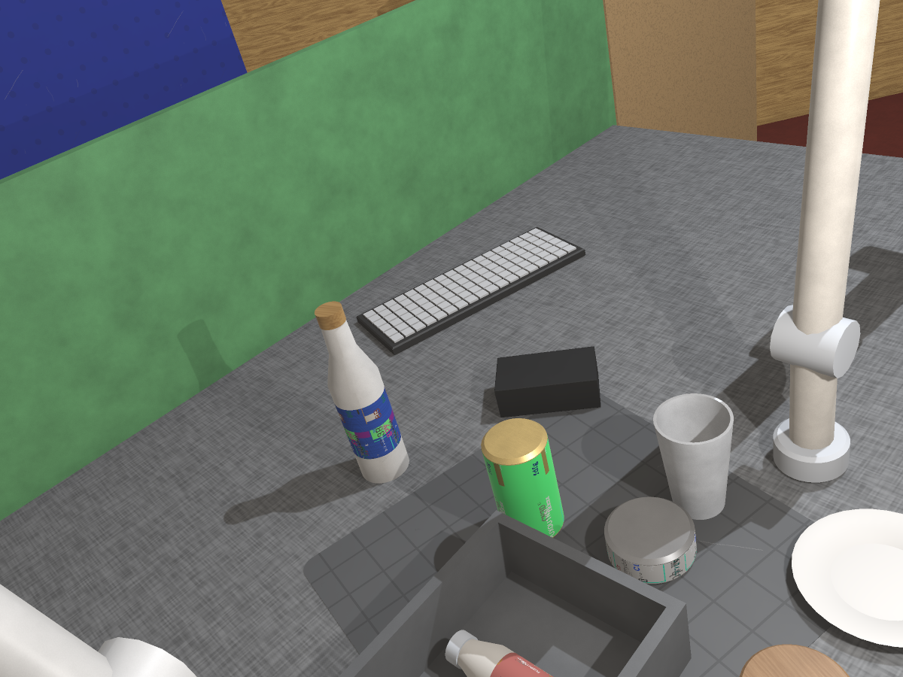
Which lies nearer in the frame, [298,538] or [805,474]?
[805,474]

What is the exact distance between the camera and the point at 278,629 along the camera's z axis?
805mm

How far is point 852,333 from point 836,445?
132 millimetres

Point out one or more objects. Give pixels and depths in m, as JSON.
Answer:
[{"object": "bottle", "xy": [361, 400], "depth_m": 0.880}]

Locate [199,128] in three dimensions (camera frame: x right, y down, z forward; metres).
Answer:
(-0.346, -0.288, 1.090)

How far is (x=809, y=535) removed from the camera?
0.738 metres

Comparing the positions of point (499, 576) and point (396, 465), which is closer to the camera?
point (499, 576)

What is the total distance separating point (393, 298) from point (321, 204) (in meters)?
0.186

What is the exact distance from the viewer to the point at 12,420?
1.028 metres

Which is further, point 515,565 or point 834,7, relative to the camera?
point 515,565

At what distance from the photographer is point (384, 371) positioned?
113.9 cm

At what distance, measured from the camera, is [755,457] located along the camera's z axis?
2.791ft

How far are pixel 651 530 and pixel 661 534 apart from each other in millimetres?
10

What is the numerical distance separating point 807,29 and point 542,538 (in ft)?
10.001

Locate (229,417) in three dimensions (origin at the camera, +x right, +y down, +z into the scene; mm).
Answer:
(-315, 113, 1130)

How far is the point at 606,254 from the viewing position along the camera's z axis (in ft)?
4.163

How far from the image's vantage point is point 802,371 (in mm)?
749

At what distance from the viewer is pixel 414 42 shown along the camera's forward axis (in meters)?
1.295
